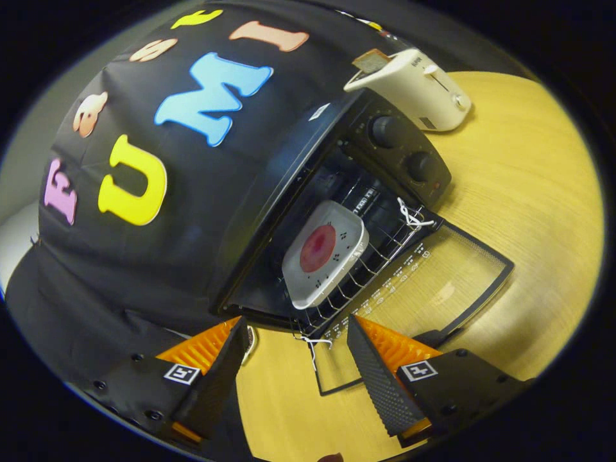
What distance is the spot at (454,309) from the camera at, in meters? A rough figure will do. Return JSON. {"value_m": 0.16}
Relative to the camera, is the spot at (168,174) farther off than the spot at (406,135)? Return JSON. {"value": true}
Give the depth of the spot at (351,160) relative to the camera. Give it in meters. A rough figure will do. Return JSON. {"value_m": 0.19}
